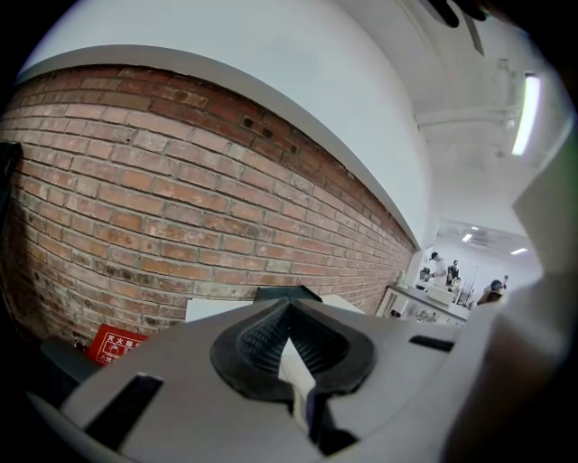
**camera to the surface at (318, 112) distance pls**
The depth is 13.8 inches.

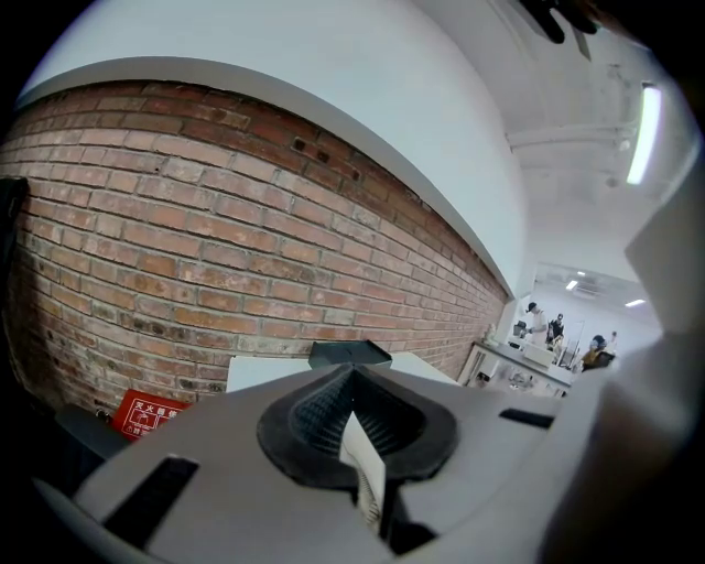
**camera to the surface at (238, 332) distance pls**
The depth is 15.8 inches.

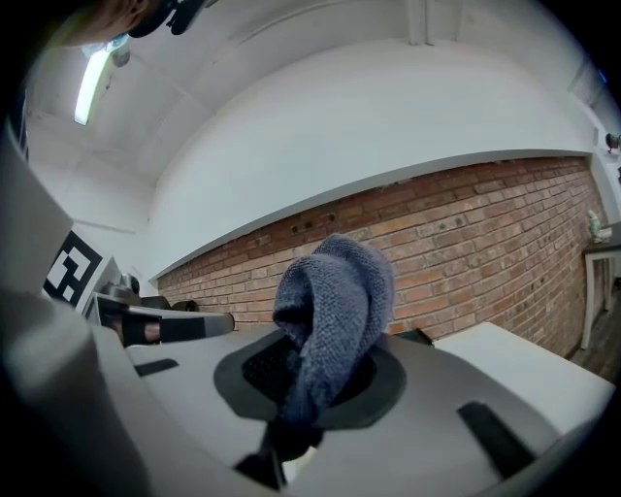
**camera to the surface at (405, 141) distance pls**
The depth is 17.5 inches.

